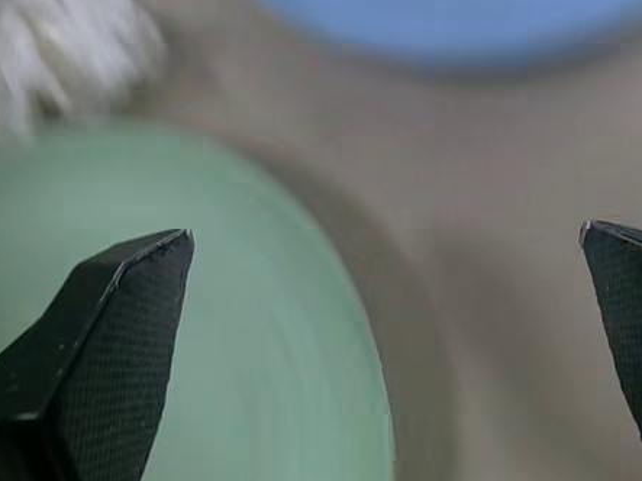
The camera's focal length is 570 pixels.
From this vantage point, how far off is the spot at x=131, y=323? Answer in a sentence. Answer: It's roughly 7.5 cm from the lens.
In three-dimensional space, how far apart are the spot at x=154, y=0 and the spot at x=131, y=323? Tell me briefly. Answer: 17.2 cm or so.
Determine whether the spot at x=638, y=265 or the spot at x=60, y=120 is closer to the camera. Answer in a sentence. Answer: Pretty sure it's the spot at x=638, y=265.
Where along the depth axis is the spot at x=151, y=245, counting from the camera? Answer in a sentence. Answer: It's roughly 8.8 cm from the lens.
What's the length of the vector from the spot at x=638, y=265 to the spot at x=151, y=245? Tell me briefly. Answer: ~7.3 cm
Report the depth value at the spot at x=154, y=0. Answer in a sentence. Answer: It's 20.9 cm away.
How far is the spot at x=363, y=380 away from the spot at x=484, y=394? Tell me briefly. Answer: Best guess: 3.0 cm.
